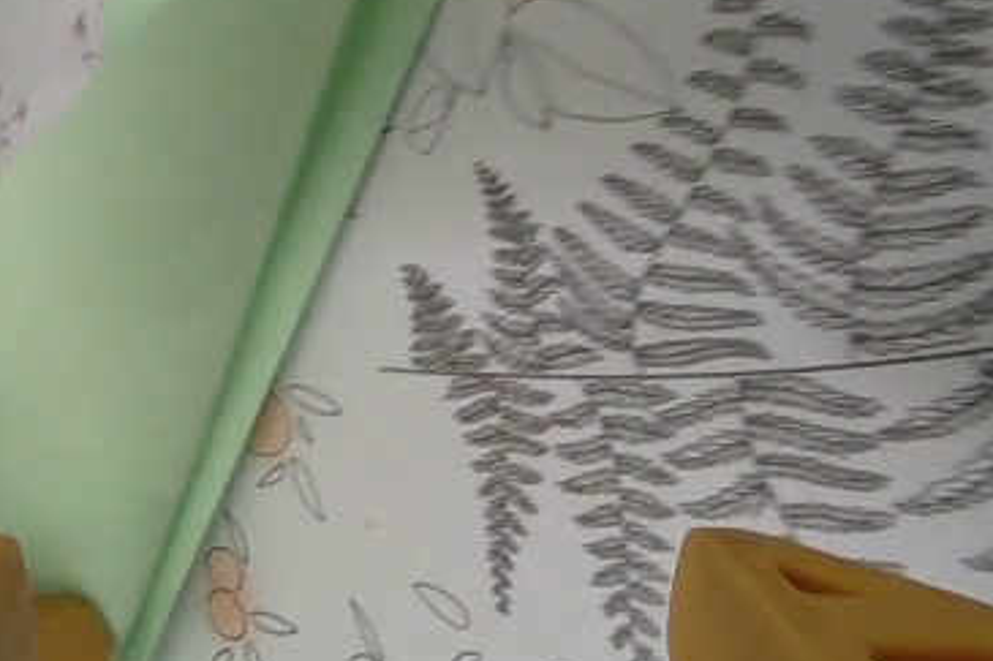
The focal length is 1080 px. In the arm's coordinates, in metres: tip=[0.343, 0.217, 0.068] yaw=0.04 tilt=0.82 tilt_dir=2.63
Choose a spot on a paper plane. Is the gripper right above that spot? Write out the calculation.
Paper plane: at (194, 254)
Spot straight below the gripper: (638, 450)
Offset right in the picture ≈ -0.055 m
Offset up in the picture ≈ 0.022 m
Picture right, in the arm's axes = (cos(yaw), sin(yaw)) = (cos(0.04), sin(0.04)) = (0.999, 0.040)
Picture up, in the arm's axes = (-sin(yaw), cos(yaw)) = (-0.040, 0.999)
Move = offset right × picture right + offset up × picture up = -0.055 × (0.999, 0.040) + 0.022 × (-0.040, 0.999) = (-0.056, 0.020) m
Goal = tip + move = (0.343, 0.217) + (-0.056, 0.020) = (0.287, 0.237) m
Distance to move = √((-0.056)² + 0.020²) = 0.059 m
Lined up (within 0.02 m)? 0.059 ≥ 0.02, so no
